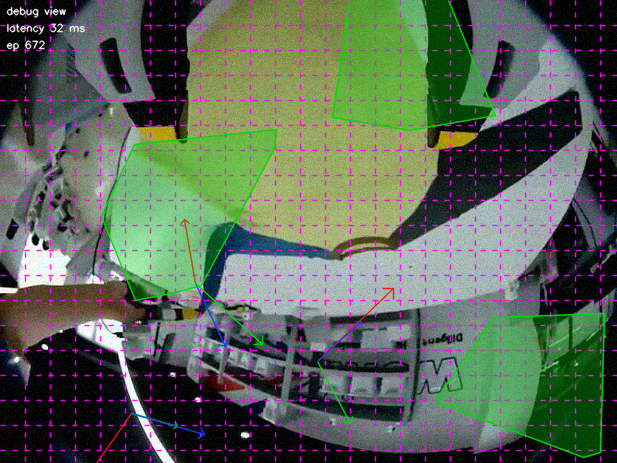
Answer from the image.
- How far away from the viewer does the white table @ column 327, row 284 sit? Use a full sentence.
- Looking through the camera, the white table @ column 327, row 284 is about 62.8 cm away.
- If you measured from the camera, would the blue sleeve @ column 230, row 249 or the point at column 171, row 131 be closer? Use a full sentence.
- Of the blue sleeve @ column 230, row 249 and the point at column 171, row 131, the shallower in depth is the point at column 171, row 131.
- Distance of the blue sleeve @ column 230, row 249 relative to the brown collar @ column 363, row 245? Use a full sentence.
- Measured in 3D, the distance from the brown collar @ column 363, row 245 to the blue sleeve @ column 230, row 249 is 28.4 cm.
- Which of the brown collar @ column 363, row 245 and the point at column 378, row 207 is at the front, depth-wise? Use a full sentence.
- The nearer to the camera, of the brown collar @ column 363, row 245 and the point at column 378, row 207, is the point at column 378, row 207.
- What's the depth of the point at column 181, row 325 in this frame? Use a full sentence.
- The point at column 181, row 325 sits 411.0 cm from the camera.
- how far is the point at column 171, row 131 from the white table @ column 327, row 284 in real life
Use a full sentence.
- Measured in 3D, the distance from the white table @ column 327, row 284 to the point at column 171, row 131 is 60.7 cm.
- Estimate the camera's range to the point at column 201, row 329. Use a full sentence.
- Looking through the camera, the point at column 201, row 329 is about 404.4 cm away.
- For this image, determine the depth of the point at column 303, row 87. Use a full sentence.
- Seen from the camera, the point at column 303, row 87 lies at a depth of 15.7 cm.
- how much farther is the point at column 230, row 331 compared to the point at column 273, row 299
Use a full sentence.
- The point at column 230, row 331 sits deeper in the scene than the point at column 273, row 299, by 235.7 cm.
